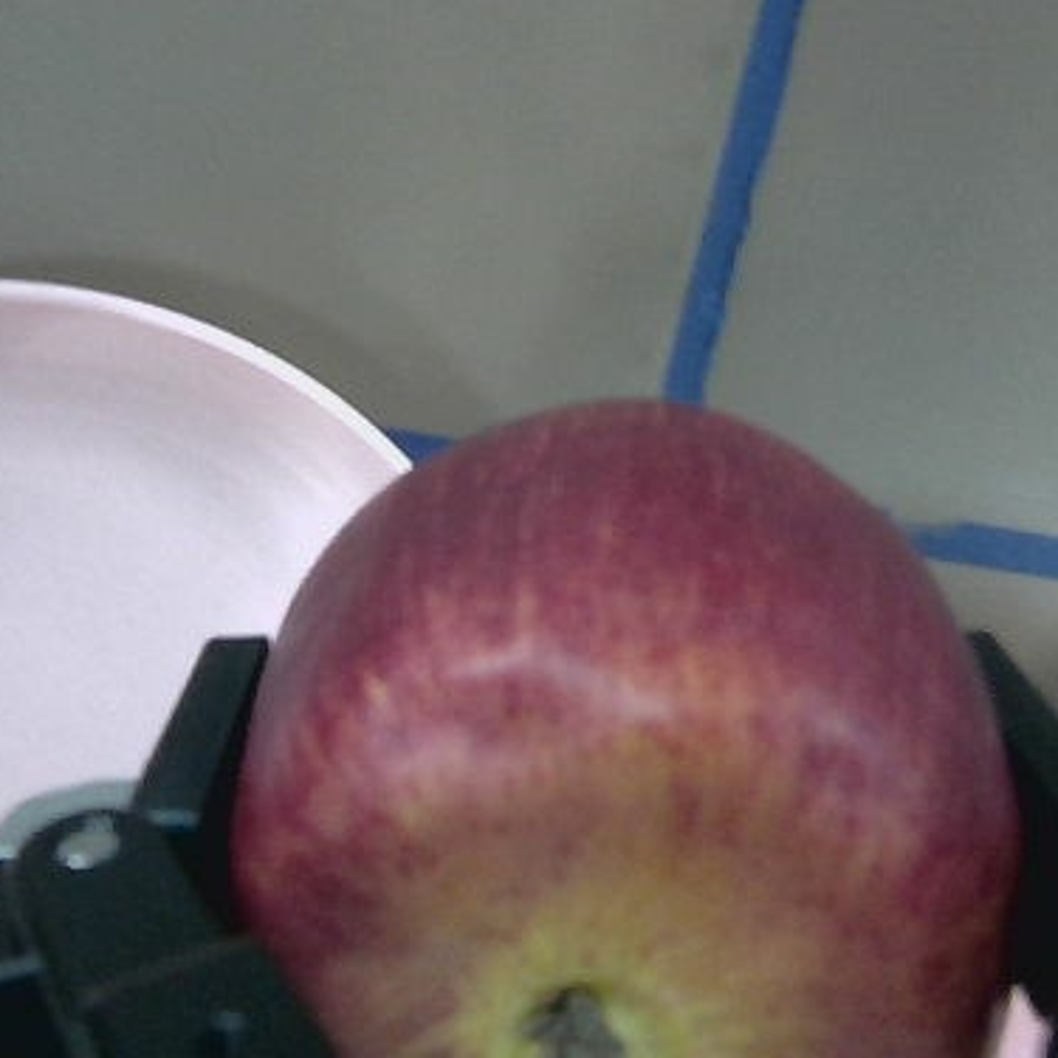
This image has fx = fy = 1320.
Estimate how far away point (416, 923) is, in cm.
10.7
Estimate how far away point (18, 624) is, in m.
0.258
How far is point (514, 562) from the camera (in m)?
0.116
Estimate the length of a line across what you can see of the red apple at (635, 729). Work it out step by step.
Real span ≈ 6.8 cm
Edges: (252, 729), (994, 729)
Span in the image = 994 − 252 = 742 px
